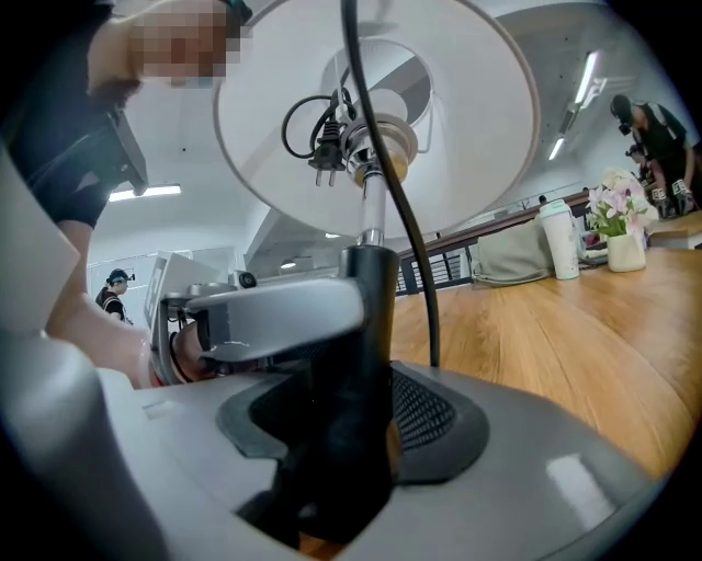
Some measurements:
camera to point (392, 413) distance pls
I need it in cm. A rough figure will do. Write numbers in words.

Ten centimetres

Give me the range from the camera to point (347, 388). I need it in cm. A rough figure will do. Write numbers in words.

Nine centimetres

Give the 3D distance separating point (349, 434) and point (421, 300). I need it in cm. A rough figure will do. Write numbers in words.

Fifty-six centimetres

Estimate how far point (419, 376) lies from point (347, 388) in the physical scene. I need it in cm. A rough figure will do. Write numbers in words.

Four centimetres

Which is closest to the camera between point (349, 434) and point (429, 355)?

Point (349, 434)

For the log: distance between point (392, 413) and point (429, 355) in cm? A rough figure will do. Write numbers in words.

Fourteen centimetres

